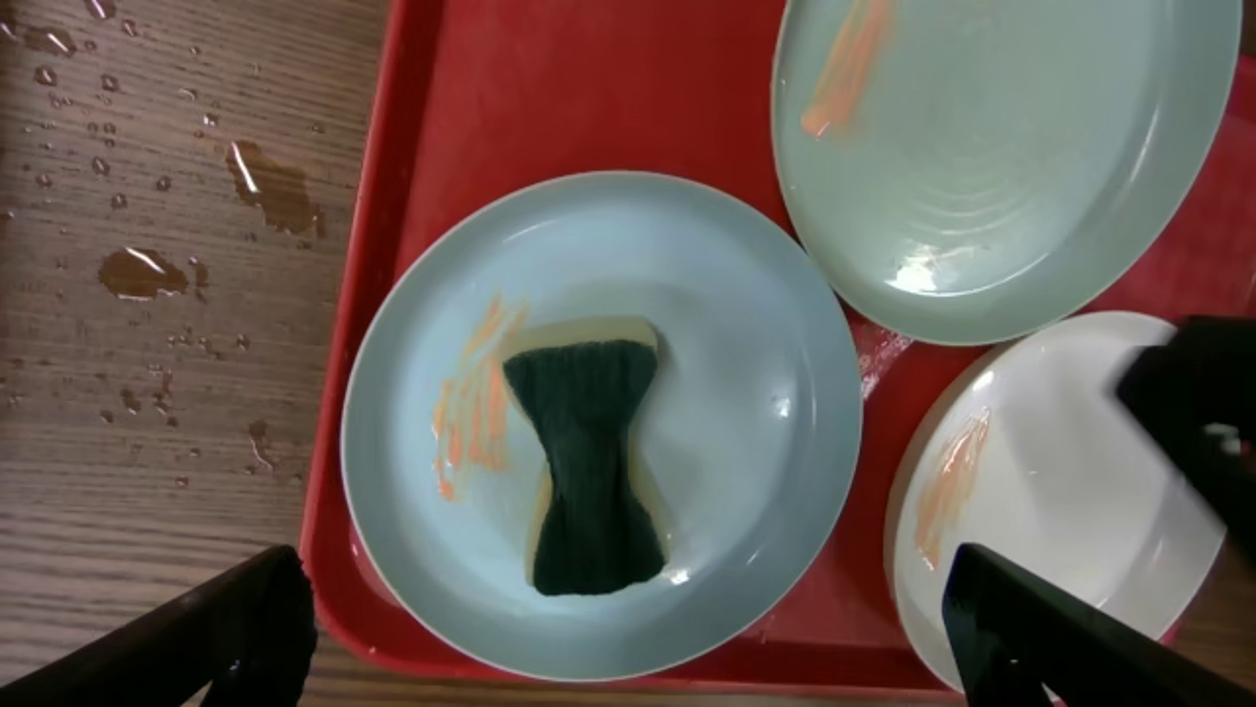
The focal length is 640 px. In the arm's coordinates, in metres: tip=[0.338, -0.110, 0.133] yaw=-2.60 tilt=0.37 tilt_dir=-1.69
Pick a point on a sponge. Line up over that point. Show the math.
Sponge: at (577, 364)
Spot straight below the gripper: (542, 401)
Error right in the picture ~ 0.012 m
Error up in the picture ~ 0.012 m
Picture right, in the arm's axes = (cos(yaw), sin(yaw)) = (cos(-2.60), sin(-2.60)) = (-0.857, -0.516)
Picture up, in the arm's axes = (-sin(yaw), cos(yaw)) = (0.516, -0.857)
Move = error right * picture right + error up * picture up = 0.012 * (-0.857, -0.516) + 0.012 * (0.516, -0.857) = (-0.004, -0.016) m
Goal = tip + move = (0.338, -0.110) + (-0.004, -0.016) = (0.334, -0.126) m
Length of the move = sqrt((-0.004)**2 + (-0.016)**2) = 0.016 m
Lined up before moving (within 0.02 m)? 0.016 < 0.02, so yes
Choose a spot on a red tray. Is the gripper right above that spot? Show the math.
Red tray: at (542, 89)
Spot straight below the gripper: (542, 401)
Error right in the picture ~ 0.003 m
Error up in the picture ~ 0.102 m
Picture right, in the arm's axes = (cos(yaw), sin(yaw)) = (cos(-2.60), sin(-2.60)) = (-0.857, -0.516)
Picture up, in the arm's axes = (-sin(yaw), cos(yaw)) = (0.516, -0.857)
Move = error right * picture right + error up * picture up = 0.003 * (-0.857, -0.516) + 0.102 * (0.516, -0.857) = (0.050, -0.089) m
Goal = tip + move = (0.338, -0.110) + (0.050, -0.089) = (0.388, -0.199) m
Length of the move = sqrt(0.050**2 + (-0.089)**2) = 0.102 m
Lined up (within 0.02 m)? 0.102 >= 0.02, so no
